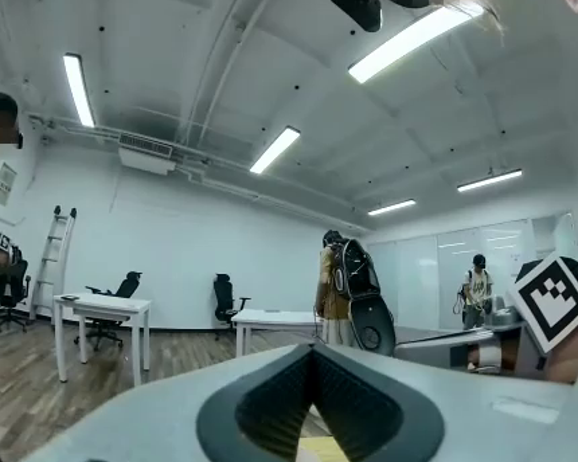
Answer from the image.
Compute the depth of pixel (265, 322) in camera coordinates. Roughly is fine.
1.5 meters

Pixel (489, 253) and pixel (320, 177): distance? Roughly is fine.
4.2 meters

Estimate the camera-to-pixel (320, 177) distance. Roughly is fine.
4.9 meters

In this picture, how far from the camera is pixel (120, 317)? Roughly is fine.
1.4 meters

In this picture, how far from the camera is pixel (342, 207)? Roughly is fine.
5.5 meters

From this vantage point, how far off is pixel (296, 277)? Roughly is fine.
4.6 meters

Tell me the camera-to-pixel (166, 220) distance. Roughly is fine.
3.4 meters

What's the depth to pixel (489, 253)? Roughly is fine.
3.1 meters

